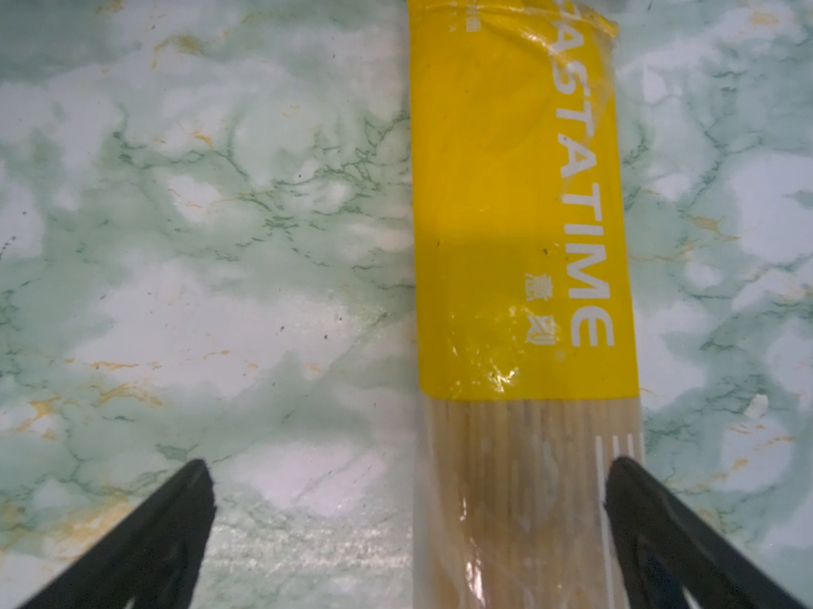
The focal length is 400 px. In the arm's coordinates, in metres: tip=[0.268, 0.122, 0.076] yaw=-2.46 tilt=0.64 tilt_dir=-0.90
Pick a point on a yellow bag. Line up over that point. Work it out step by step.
Yellow bag: at (519, 179)
Spot straight below the gripper: (402, 415)
Error right in the image ≈ 0.039 m
Error up in the image ≈ 0.079 m
Image right, in the arm's axes = (cos(yaw), sin(yaw)) = (cos(-2.46), sin(-2.46)) = (-0.777, -0.630)
Image up, in the arm's axes = (-sin(yaw), cos(yaw)) = (0.630, -0.777)
Move = error right · image right + error up · image up = 0.039 · (-0.777, -0.630) + 0.079 · (0.630, -0.777) = (0.019, -0.086) m
New position = tip + move = (0.268, 0.122) + (0.019, -0.086) = (0.287, 0.036) m
Length of the move = √(0.019² + (-0.086)²) = 0.088 m
Already lined up (within 0.02 m)? 0.088 ≥ 0.02, so no
